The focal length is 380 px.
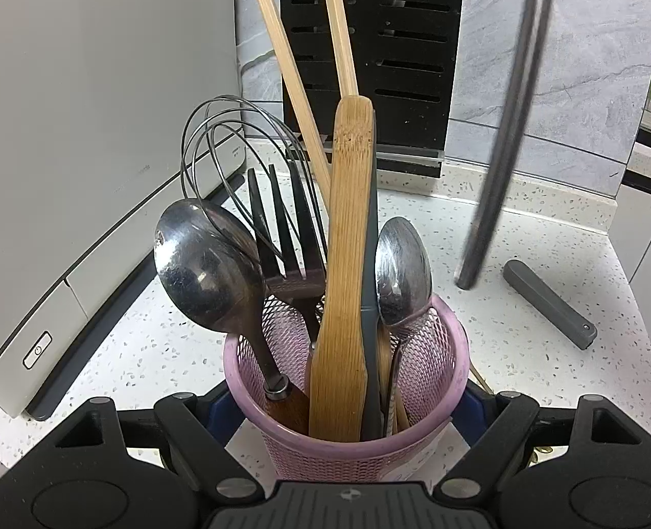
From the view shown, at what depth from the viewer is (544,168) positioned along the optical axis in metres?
0.363

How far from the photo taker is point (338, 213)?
0.419ft

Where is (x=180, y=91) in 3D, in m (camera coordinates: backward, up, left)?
(-0.298, 0.154, 0.129)

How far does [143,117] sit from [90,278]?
130mm

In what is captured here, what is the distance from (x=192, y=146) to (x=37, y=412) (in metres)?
0.267

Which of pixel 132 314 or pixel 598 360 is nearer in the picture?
pixel 598 360

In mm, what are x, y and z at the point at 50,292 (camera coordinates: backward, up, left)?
(-209, -16, 185)

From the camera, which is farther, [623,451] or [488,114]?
[488,114]

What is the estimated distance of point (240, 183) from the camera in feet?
1.445

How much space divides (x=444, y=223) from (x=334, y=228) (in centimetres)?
27.1

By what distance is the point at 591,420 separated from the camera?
7.0cm

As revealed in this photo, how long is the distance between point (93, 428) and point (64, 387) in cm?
19.8

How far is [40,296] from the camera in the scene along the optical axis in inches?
7.89

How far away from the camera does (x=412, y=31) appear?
27.9 cm

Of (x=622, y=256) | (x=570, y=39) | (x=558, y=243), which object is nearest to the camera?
(x=570, y=39)

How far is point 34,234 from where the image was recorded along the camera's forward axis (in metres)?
0.188

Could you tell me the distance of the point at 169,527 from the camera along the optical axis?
4.7 centimetres

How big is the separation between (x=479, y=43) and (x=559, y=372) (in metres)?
0.306

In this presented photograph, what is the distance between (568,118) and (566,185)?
0.259 feet

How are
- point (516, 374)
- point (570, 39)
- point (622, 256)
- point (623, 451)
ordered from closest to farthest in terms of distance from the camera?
point (623, 451) → point (516, 374) → point (570, 39) → point (622, 256)

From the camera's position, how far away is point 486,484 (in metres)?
0.058

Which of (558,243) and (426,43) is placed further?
(558,243)

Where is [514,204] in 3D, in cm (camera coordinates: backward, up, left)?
(-38.7, 6.9, -20.8)
